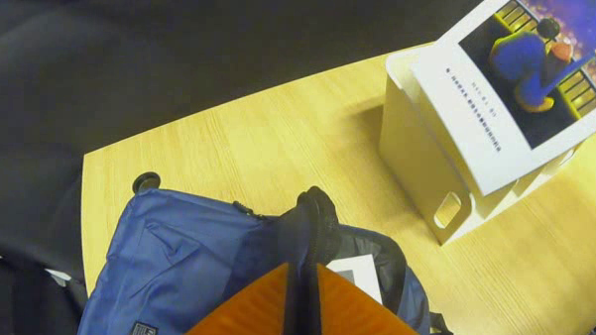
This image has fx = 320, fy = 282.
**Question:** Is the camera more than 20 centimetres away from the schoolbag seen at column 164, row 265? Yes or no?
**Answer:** yes

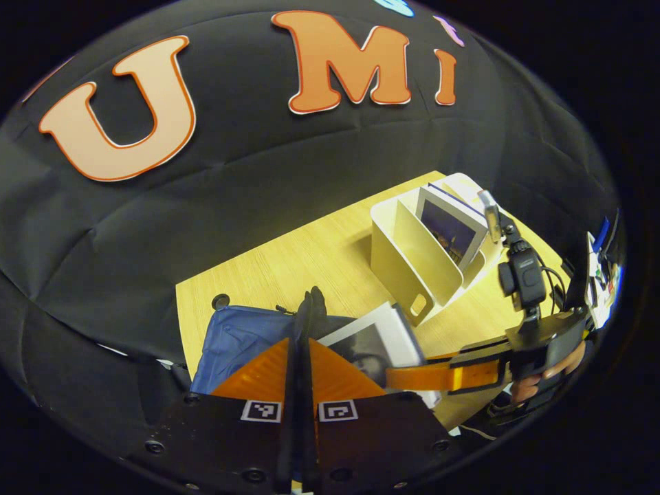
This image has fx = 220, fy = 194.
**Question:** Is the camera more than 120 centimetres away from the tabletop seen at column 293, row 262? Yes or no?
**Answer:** no

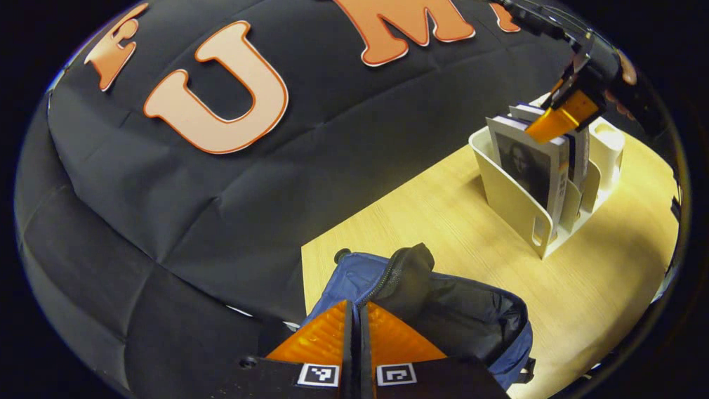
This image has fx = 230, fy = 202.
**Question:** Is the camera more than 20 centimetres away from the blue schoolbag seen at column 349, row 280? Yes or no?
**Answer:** yes

